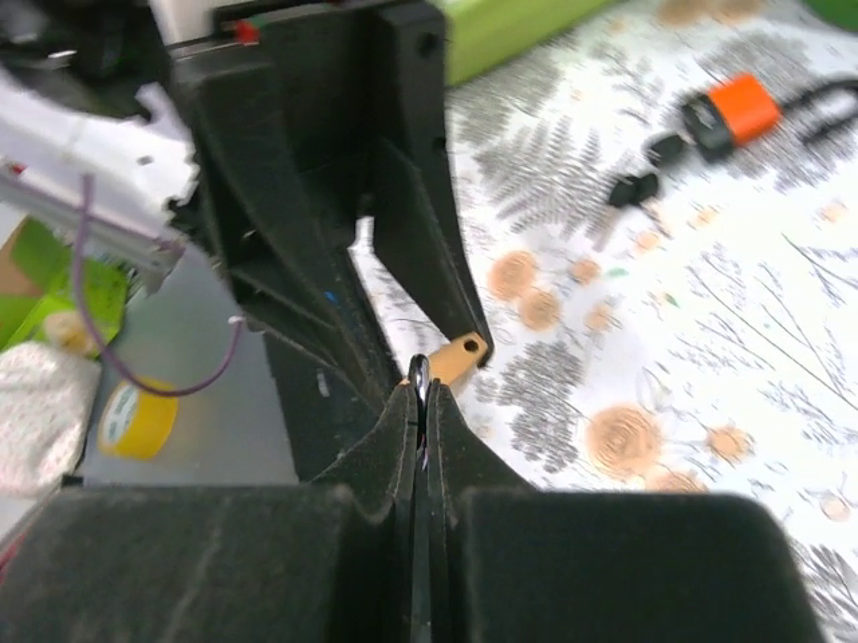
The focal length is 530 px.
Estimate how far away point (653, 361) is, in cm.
30.0
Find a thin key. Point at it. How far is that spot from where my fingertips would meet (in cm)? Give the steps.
Where the fingertips would meet: pixel (424, 395), depth ≈ 14.9 cm
Thin key: pixel (624, 190), depth ≈ 34.6 cm
Ahead = object depth - fingertip depth = 34.6 - 14.9 = 19.7 cm
Right of the fingertips ≈ 13.0 cm
Down from the fingertips ≈ -10.9 cm
Straight-line distance = √(ahead² + right² + down²) = √(19.7² + 13.0² + (-10.9)²) = 26.0 cm
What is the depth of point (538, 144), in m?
0.423
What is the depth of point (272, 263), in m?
0.190
